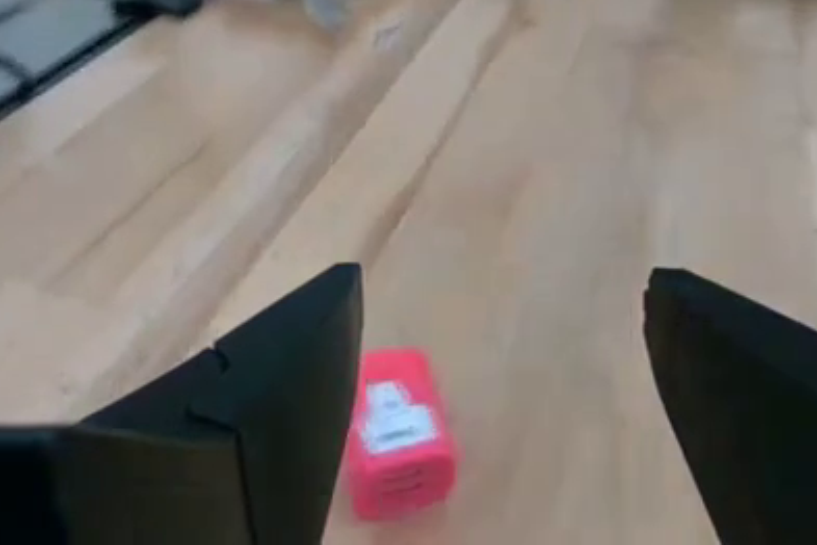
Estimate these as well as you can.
**If the end effector should aim straight at the red plug block at column 402, row 448, what in-plane move is needed? A rough figure will do.**
0.02 m to the left, then 0.09 m down

**How far in the gripper's pointing direction does the red plug block at column 402, row 448 lie beyond the fingertips? A rough figure will do.**
0.06 m

